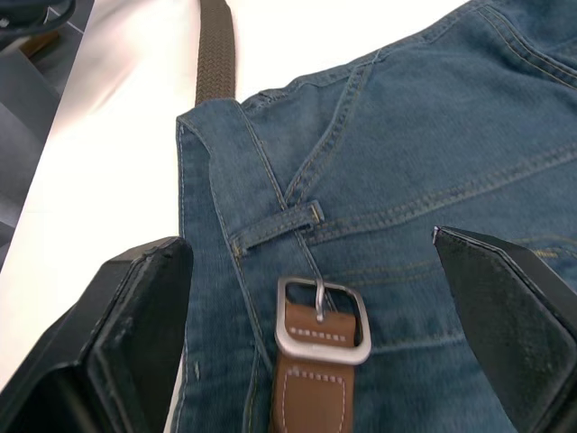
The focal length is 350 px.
In three-dimensional space, how far apart are the buckle at x=322, y=319 and the point at x=431, y=162 in centimeters? about 12.6 centimetres
In three-dimensional space, how far apart are the point at x=228, y=246 and the point at x=361, y=296 in centimeters? about 7.8 centimetres
In three-dimensional space, how far apart are the point at x=447, y=16 and the point at x=548, y=198 in centimeters? about 18.8 centimetres
In three-dimensional space, how far apart are the point at x=520, y=52 and the point at x=526, y=234 in centimeters? about 15.8 centimetres
Determine whether the point at x=431, y=162 or the buckle at x=322, y=319 is closer to the camera. the buckle at x=322, y=319
Distance of the point at x=526, y=234 from the lens in centimeters? about 17.5 centimetres
How far off is the point at x=361, y=296 from whoever took this picture in centimeters? about 15.8 centimetres
delta depth the point at x=447, y=16 vs the point at x=548, y=198 in centimeters? about 10.5 centimetres
